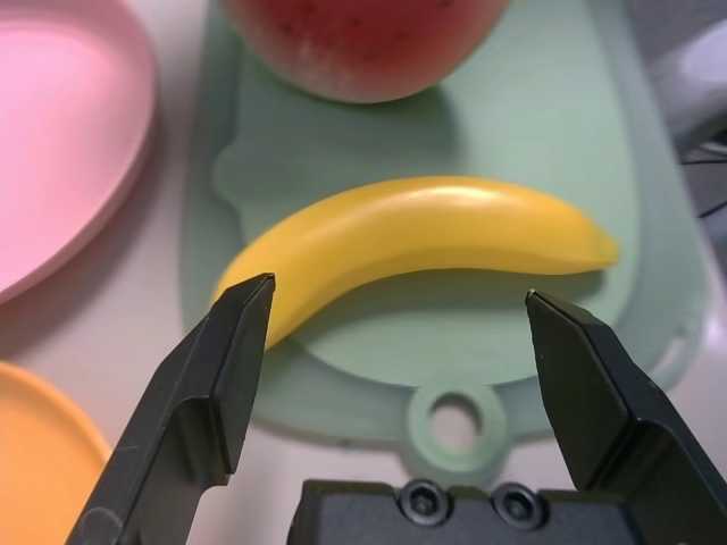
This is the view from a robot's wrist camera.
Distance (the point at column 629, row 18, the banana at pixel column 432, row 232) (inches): 7.1
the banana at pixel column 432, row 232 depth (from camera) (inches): 6.6
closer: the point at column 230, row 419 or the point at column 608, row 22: point at column 230, row 419
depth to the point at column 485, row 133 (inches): 8.5
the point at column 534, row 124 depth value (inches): 8.5
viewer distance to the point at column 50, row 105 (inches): 9.0
